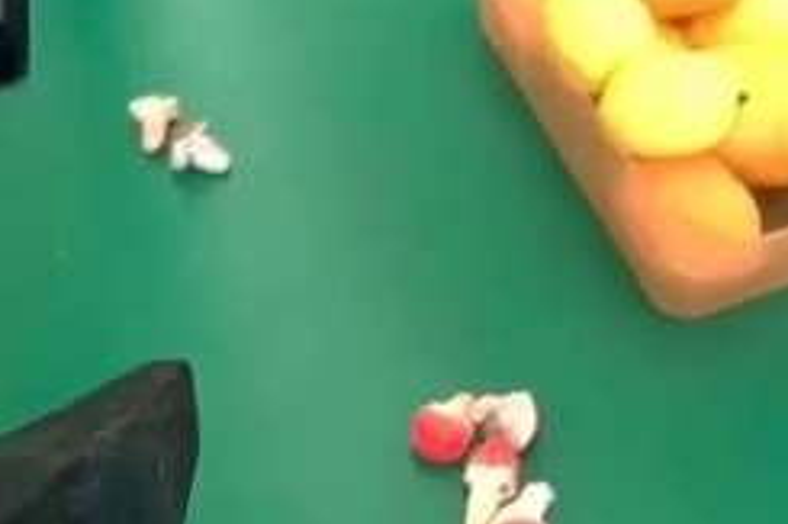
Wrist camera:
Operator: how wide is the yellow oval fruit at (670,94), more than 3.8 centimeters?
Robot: Yes.
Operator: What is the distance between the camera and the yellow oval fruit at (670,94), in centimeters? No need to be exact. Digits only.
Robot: 48
